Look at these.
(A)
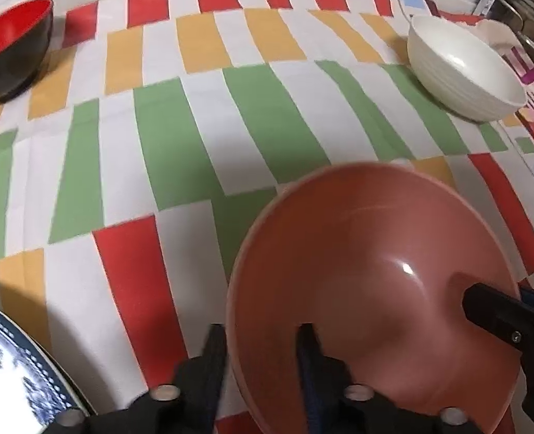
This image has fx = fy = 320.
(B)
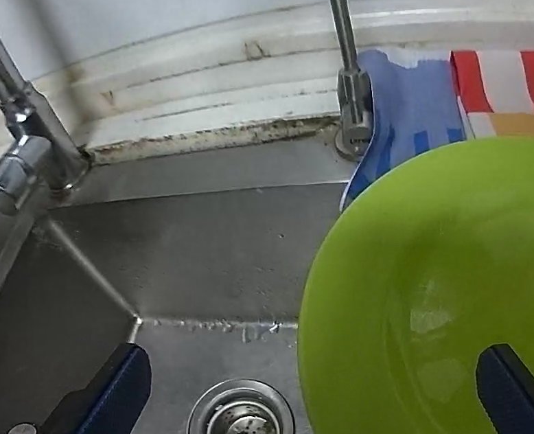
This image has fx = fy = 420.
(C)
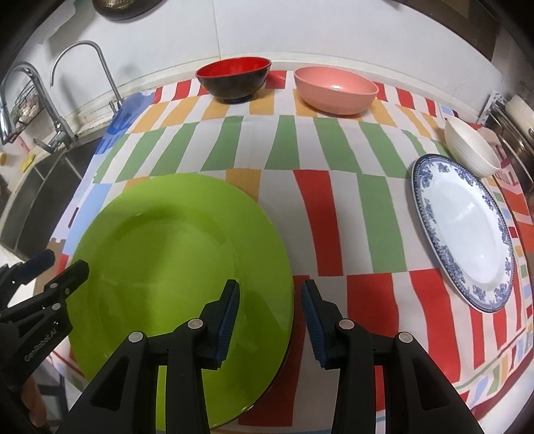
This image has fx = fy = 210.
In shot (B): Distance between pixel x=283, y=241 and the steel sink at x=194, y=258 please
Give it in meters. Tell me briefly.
Between pixel x=283, y=241 and the steel sink at x=194, y=258, the distance is 0.083 m.
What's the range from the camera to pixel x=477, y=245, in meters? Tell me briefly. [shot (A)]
The camera sees pixel x=477, y=245 at a depth of 0.118 m.
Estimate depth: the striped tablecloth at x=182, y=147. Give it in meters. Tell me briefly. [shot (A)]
The striped tablecloth at x=182, y=147 sits 0.177 m from the camera.
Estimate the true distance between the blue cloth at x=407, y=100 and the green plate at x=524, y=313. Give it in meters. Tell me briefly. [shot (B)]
The distance from the blue cloth at x=407, y=100 to the green plate at x=524, y=313 is 0.164 m.
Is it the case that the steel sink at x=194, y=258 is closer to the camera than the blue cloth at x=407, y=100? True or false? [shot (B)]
False
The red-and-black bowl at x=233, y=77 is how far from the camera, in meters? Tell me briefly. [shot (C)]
The depth of the red-and-black bowl at x=233, y=77 is 0.208 m.
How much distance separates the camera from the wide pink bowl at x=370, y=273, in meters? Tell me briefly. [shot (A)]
The range from the camera to the wide pink bowl at x=370, y=273 is 0.141 m.
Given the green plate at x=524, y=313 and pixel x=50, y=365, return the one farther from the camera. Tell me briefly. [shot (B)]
Comparing pixel x=50, y=365 and the green plate at x=524, y=313, the more distant object is pixel x=50, y=365.
